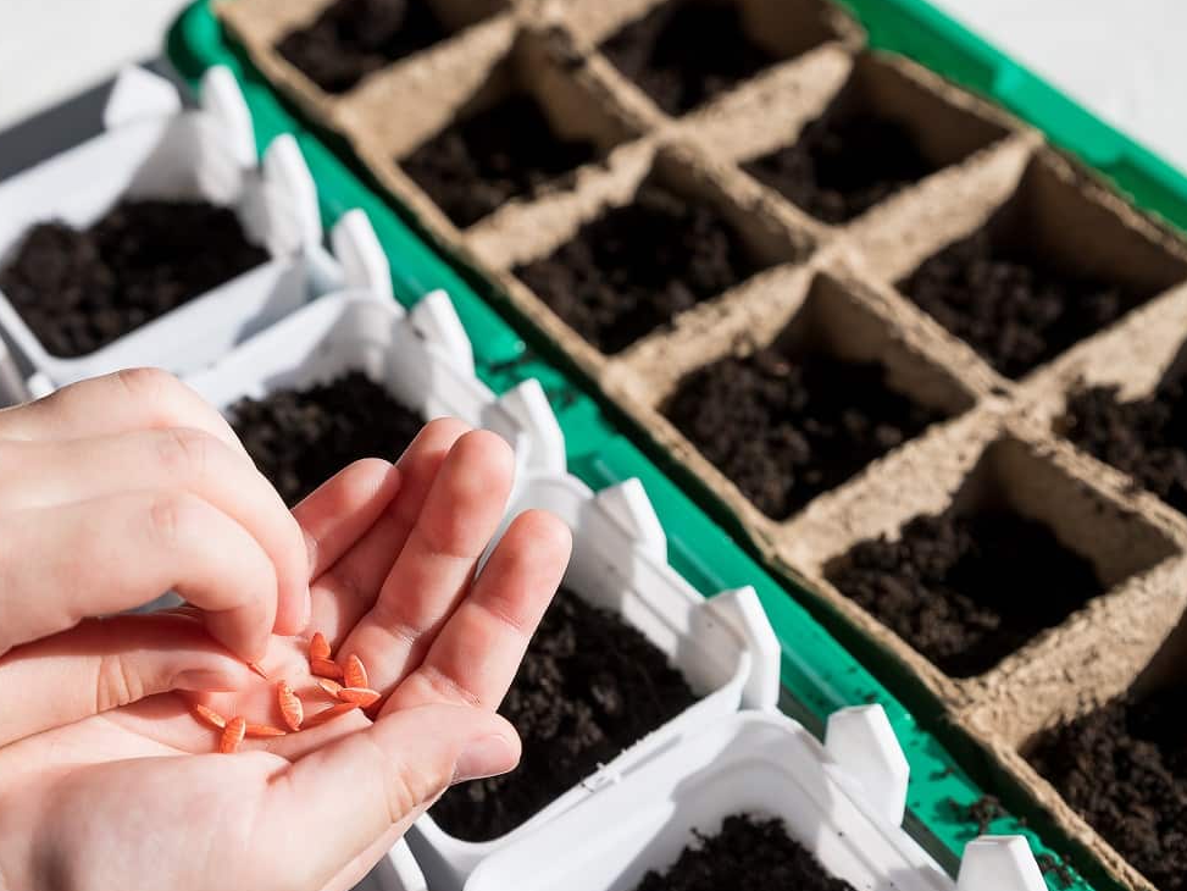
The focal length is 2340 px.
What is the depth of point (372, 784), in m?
0.298
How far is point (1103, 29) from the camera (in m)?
0.480
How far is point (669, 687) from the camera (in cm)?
36.4
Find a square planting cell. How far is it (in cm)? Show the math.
Pixel: (993, 562)
Opposite edges: (860, 606), (1154, 531)
Size in pixels = √((1154 − 860)² + (606 − 531)²) = 303 px
Physical size ≈ 5.0 cm
Distance = focal length × physical size / size in pixels = 2340 × 5.0 / 303 = 38.6 cm
